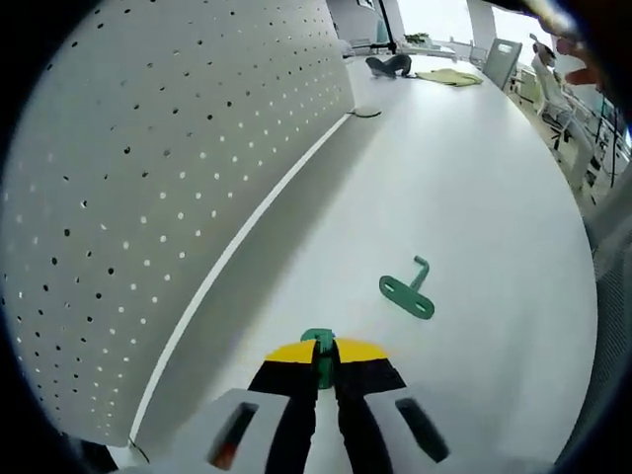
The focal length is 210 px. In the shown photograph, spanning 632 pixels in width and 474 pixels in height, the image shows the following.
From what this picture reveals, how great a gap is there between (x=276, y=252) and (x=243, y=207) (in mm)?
64

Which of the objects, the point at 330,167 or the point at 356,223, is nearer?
the point at 356,223

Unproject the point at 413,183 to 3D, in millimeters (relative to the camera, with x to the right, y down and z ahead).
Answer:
(98, -63, 203)

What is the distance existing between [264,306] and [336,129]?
300 millimetres

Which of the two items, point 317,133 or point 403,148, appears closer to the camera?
point 403,148

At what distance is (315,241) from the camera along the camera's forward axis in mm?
192

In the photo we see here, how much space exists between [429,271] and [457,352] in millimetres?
67

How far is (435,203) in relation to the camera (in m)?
0.18

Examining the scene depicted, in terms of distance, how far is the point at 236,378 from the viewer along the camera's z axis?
0.13 m

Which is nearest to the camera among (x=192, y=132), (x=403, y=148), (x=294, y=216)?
(x=192, y=132)

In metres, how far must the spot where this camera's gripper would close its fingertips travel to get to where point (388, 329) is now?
0.05

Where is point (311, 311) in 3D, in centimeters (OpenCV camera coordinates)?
(-0.7, 5.3, 15.3)

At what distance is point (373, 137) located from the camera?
27.7 centimetres

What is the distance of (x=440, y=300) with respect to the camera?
0.426 ft

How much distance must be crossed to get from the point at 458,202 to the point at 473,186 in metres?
0.04

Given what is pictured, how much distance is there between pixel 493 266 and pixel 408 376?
11.1cm

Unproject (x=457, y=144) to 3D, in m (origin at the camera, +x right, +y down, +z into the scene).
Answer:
(0.193, -0.138, 0.226)

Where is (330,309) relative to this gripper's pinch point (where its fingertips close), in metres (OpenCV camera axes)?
(0.009, 0.000, 0.027)

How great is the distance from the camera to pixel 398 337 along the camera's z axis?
125 mm

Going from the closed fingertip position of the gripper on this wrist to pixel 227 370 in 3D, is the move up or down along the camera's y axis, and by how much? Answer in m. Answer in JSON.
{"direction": "down", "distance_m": 0.057}

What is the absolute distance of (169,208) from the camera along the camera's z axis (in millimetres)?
138

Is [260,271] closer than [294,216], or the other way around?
[260,271]

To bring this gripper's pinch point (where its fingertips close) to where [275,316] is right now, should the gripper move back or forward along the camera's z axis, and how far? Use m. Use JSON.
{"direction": "forward", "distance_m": 0.034}

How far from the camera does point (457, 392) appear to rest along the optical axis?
8.8 cm

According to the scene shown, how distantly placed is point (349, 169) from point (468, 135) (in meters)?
0.21

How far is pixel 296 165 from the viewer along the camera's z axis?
278mm

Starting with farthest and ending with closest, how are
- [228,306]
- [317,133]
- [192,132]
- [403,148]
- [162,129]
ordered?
[317,133]
[403,148]
[228,306]
[192,132]
[162,129]
